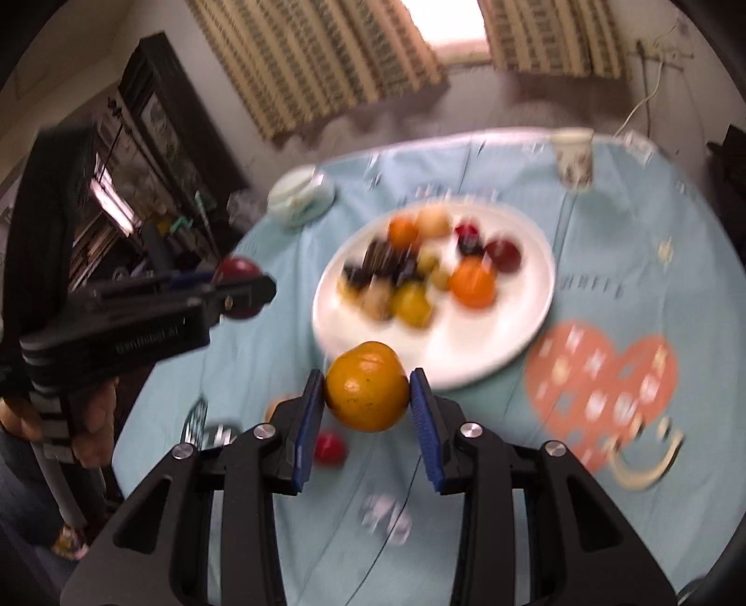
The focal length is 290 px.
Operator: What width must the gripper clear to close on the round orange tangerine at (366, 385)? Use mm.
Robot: 34 millimeters
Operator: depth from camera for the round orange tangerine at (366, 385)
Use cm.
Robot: 10.6 centimeters
